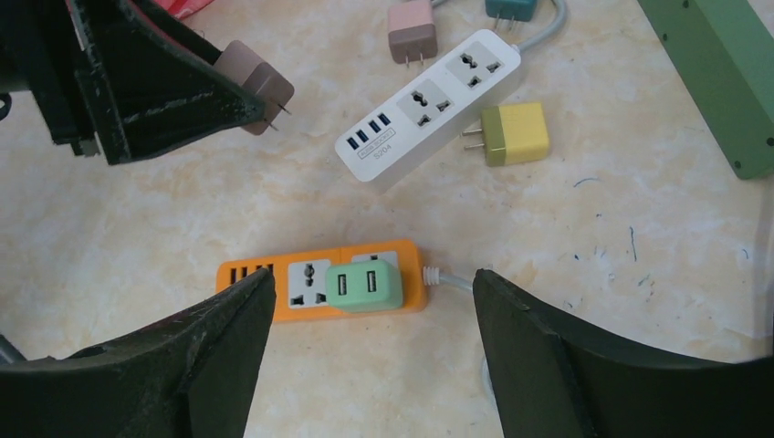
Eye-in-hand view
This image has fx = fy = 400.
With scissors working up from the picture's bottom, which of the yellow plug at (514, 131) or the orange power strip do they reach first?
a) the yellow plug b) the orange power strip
b)

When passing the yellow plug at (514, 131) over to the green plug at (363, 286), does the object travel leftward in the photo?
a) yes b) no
a)

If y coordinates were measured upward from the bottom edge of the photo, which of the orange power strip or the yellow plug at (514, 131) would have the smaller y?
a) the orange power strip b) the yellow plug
a)

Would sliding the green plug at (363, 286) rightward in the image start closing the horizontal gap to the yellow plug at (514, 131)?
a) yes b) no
a)

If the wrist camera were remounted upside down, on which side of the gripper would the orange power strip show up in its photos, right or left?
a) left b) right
b)

